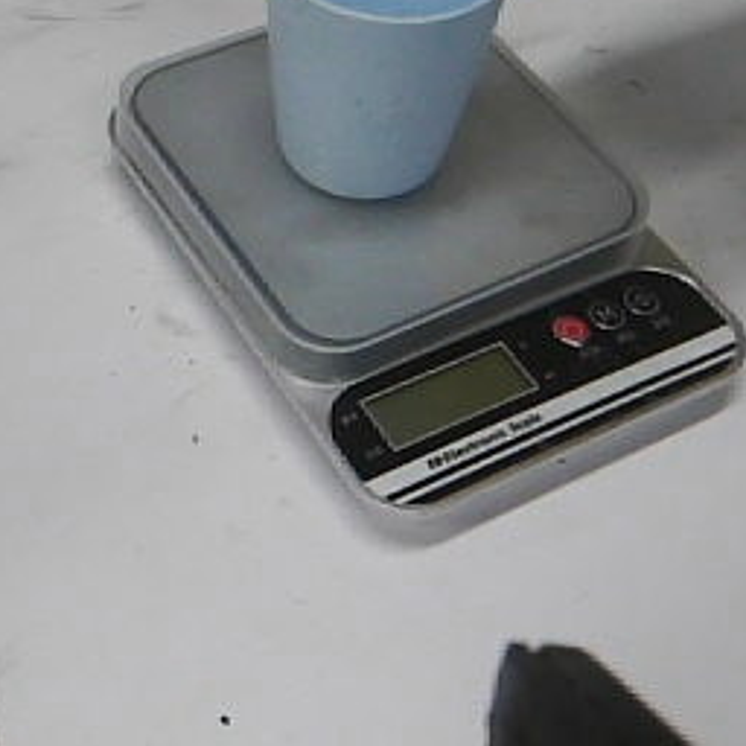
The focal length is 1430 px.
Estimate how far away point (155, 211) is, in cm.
49.1
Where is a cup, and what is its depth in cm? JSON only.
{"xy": [386, 27], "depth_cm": 39.5}
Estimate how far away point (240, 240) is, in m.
0.455
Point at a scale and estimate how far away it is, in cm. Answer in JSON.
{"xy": [540, 240], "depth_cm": 46.4}
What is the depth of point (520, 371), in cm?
44.8
